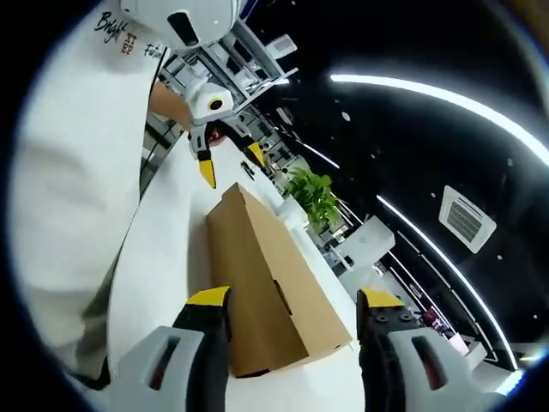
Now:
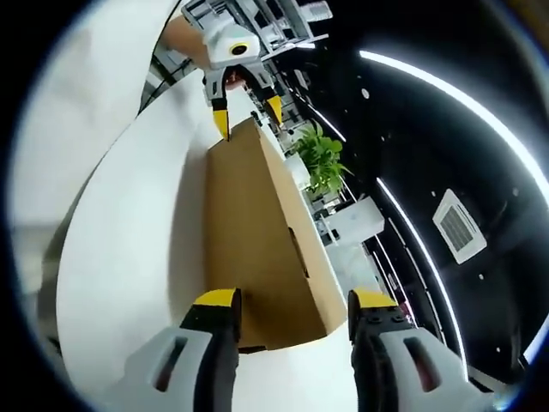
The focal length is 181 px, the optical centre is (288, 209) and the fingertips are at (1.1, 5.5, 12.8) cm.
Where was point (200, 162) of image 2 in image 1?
[201, 229]
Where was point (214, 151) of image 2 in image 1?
[211, 217]
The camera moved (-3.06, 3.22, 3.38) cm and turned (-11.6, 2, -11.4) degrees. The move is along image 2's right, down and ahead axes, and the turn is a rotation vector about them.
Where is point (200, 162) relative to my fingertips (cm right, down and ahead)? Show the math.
Match in image 1: (201, 229)
Lens distortion: too large to triangulate
Estimated depth ~ 23.1 cm
Right of the camera ~ -12.7 cm
Down from the camera ~ -6.7 cm
From the fingertips = (right, down, depth) - fingertips = (-12.7, -6.7, 23.1) - (1.1, 5.5, 12.8) = (-13.8, -12.2, 10.3) cm
Between the fingers? no
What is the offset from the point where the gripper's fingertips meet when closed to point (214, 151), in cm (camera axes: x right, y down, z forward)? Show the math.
Match in image 1: (211, 217)
Lens distortion: too large to triangulate
Estimated depth ~ 25.4 cm
Right of the camera ~ -11.5 cm
Down from the camera ~ -8.9 cm
From the fingertips = (right, down, depth) - fingertips = (-11.5, -8.9, 25.4) - (1.1, 5.5, 12.8) = (-12.6, -14.4, 12.6) cm
Between the fingers? no
